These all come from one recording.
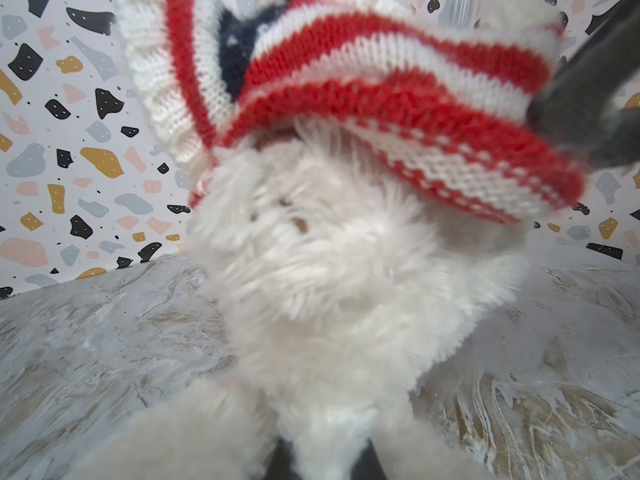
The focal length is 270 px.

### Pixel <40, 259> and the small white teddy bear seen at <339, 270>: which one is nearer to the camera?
small white teddy bear seen at <339, 270>

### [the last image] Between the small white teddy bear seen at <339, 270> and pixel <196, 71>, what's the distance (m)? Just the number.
0.074

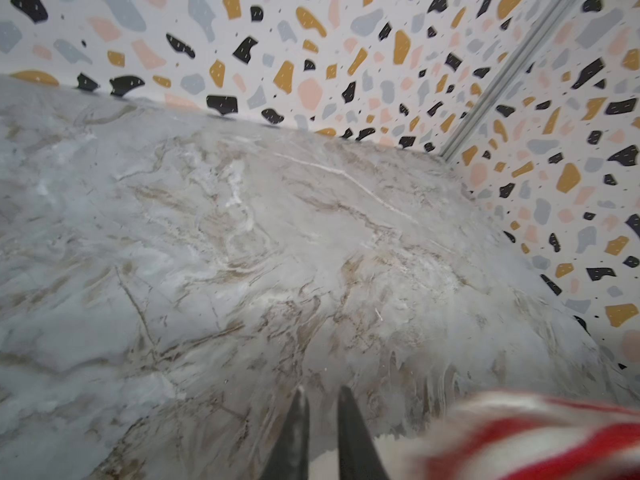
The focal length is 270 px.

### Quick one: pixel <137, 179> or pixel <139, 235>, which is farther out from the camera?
pixel <137, 179>

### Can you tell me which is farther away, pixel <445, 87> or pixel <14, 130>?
pixel <445, 87>

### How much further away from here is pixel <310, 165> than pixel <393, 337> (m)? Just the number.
0.170

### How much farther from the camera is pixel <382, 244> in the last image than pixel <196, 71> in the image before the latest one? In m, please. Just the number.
0.369

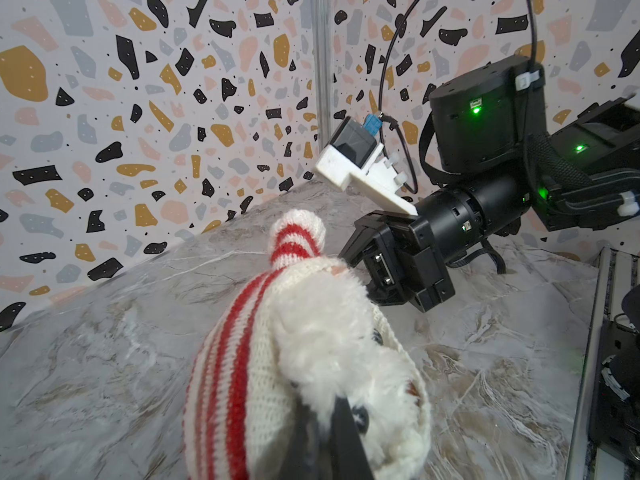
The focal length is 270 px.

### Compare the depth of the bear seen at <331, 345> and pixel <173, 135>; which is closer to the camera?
bear seen at <331, 345>

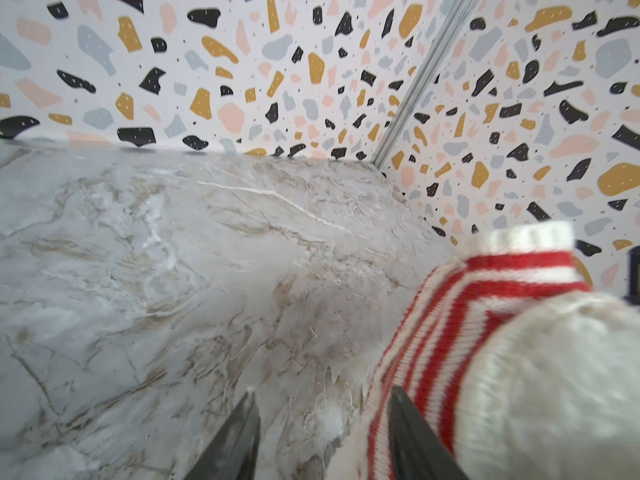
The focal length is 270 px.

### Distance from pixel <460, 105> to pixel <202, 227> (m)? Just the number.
0.705

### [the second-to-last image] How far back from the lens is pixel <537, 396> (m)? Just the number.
0.324

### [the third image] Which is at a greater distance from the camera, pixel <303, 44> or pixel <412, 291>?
pixel <303, 44>

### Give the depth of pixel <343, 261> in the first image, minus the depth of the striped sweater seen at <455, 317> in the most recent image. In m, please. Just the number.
-0.065

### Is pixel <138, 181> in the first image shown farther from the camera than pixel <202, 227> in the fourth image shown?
yes

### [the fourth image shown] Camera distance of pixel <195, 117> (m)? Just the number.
0.536

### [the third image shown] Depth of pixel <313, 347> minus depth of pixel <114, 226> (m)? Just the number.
-0.470

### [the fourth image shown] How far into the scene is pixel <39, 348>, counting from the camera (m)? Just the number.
0.249

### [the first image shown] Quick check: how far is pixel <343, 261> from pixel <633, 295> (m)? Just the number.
0.594

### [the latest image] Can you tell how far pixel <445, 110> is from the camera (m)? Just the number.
0.751

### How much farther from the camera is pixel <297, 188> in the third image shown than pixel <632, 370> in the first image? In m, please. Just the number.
0.536

